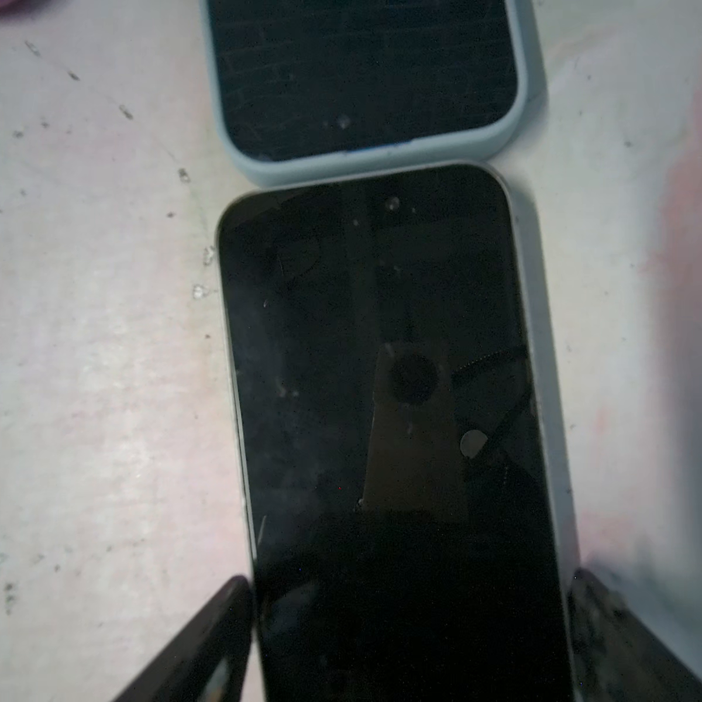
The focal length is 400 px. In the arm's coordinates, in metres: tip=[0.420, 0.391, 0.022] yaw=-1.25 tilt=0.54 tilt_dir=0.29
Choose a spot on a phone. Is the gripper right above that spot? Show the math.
Phone: at (411, 603)
Where the gripper would land: (398, 593)
Offset right in the image ~ 0.003 m
Offset up in the image ~ 0.000 m
Image right, in the arm's axes = (cos(yaw), sin(yaw)) = (cos(-1.25), sin(-1.25)) = (0.315, -0.949)
Image up, in the arm's axes = (-sin(yaw), cos(yaw)) = (0.949, 0.315)
Move = offset right * image right + offset up * image up = 0.003 * (0.315, -0.949) + 0.000 * (0.949, 0.315) = (0.001, -0.003) m
Target = tip + move = (0.420, 0.391) + (0.001, -0.003) = (0.421, 0.388) m
Length of the move = sqrt(0.001**2 + (-0.003)**2) = 0.003 m
Lined up (within 0.02 m)? 0.003 < 0.02, so yes
